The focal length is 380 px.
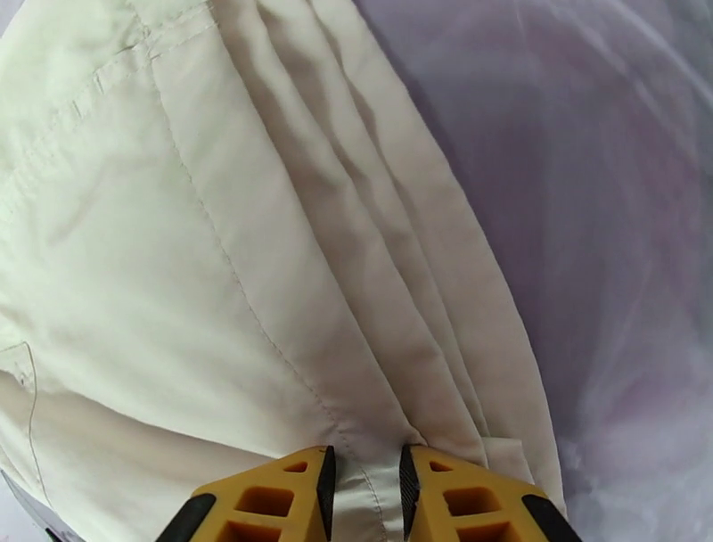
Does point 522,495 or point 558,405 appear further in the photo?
point 558,405

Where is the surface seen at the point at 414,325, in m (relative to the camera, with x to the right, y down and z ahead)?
(0.010, 0.011, 0.080)

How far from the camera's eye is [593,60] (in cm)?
6.4

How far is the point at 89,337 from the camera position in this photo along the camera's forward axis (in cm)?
10.1

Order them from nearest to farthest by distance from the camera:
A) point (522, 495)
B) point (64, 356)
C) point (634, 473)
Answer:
1. point (522, 495)
2. point (634, 473)
3. point (64, 356)

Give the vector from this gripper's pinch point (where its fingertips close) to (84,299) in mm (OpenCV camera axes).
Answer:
(-96, -40, 6)

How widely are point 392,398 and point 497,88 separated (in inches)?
2.88

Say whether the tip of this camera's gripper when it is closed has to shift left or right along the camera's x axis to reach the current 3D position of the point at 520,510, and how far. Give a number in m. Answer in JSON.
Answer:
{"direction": "right", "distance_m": 0.027}

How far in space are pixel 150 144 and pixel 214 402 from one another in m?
0.070

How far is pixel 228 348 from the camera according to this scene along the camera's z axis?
8.7 centimetres

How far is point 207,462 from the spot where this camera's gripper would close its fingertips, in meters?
0.055

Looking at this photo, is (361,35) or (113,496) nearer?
(361,35)

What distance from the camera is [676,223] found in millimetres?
67

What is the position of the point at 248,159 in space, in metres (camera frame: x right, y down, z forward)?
(-0.026, -0.025, 0.075)

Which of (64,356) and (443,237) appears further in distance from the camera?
(64,356)

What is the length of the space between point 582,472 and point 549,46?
11.5cm

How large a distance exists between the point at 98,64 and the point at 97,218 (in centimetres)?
4.8

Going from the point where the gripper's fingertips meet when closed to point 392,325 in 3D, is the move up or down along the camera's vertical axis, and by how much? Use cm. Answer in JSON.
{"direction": "up", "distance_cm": 3.8}

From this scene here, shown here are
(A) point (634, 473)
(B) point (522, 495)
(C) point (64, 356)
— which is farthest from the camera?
(C) point (64, 356)

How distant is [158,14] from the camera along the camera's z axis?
0.070 meters

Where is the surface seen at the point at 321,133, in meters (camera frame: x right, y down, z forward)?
(-0.010, -0.029, 0.074)

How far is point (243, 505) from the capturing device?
0.204ft

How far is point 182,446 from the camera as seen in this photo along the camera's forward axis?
10.1 cm

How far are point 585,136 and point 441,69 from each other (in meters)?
0.036

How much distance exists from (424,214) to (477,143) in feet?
0.065

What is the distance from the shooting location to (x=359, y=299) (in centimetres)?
8.0

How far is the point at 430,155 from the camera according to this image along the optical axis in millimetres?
76
